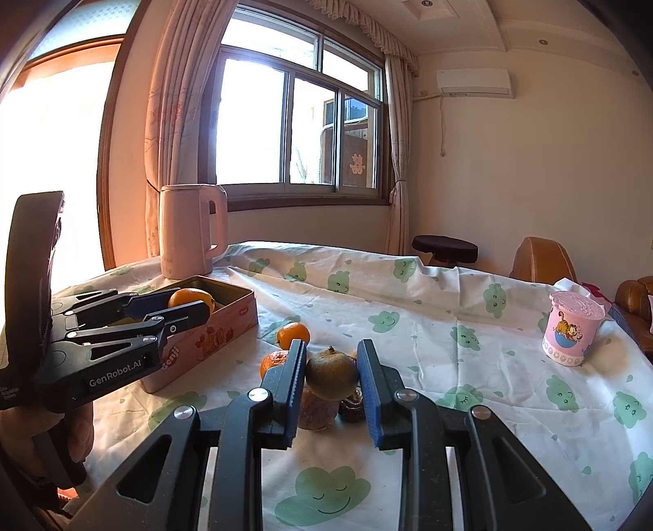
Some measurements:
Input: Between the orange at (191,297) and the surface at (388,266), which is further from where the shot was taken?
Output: the surface at (388,266)
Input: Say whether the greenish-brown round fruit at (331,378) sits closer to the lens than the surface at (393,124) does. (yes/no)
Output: yes
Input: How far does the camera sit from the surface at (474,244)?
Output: 1.95 m
